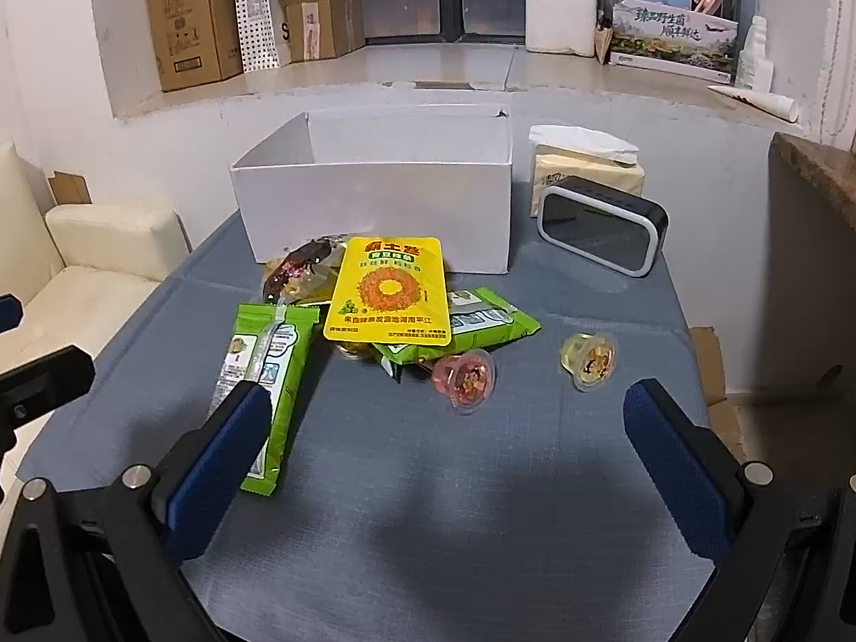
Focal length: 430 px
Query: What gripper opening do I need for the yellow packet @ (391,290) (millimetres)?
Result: Around 86 millimetres.
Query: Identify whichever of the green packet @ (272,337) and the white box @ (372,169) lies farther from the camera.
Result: The white box.
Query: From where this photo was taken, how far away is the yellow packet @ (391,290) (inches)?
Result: Around 12.4 inches.
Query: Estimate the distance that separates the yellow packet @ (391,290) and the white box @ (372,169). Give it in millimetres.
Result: Around 122 millimetres.
